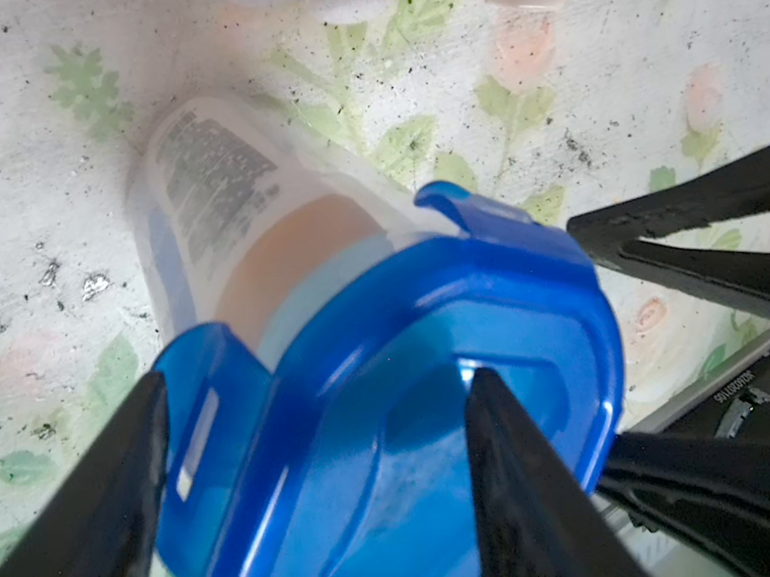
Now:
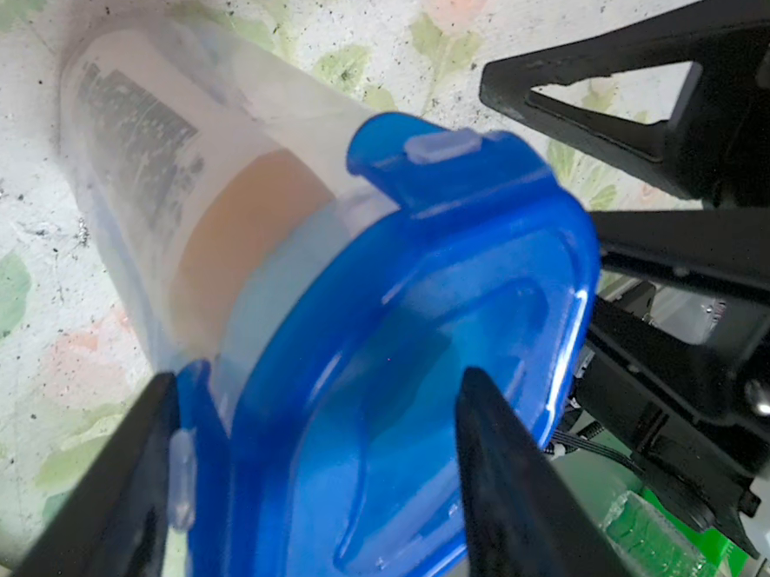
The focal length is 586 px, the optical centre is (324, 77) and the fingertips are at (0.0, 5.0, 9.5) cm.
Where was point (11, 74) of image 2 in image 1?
[110, 177]
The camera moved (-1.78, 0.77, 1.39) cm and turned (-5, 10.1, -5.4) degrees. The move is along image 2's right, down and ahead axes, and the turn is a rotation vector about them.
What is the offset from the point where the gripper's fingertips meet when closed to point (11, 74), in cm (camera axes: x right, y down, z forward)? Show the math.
In image 1: (110, 177)
Lens distortion: small
With the camera's turn undone = (110, 177) rotated by (5, -10.1, 5.4) degrees = (-20, 104)
Parallax in x = -20 - 11 = -31 px
Pixels from centre = -20 - 324 = -344 px
Depth = (focal length * move right - pixels from centre * move ahead) / parallax = (586 * (-1.78) - (-344) * 1.39) / (-31) = (-1043.08 - (-478.16)) / (-31) = -564.92 / (-31) = 18.2 cm
Right of the camera = (x - centre x) * depth / focal length = (11 - 324) * 18.2 / 586 = -9.7 cm
Down from the camera = (y - centre y) * depth / focal length = (74 - 77) * 18.2 / 586 = -0.1 cm
Offset = (right, down, depth) - fingertips = (-9.7, -0.1, 18.2) - (0.0, 5.0, 9.5) = (-9.7, -5.1, 8.7) cm
Would the fingertips close on that exact spot? no
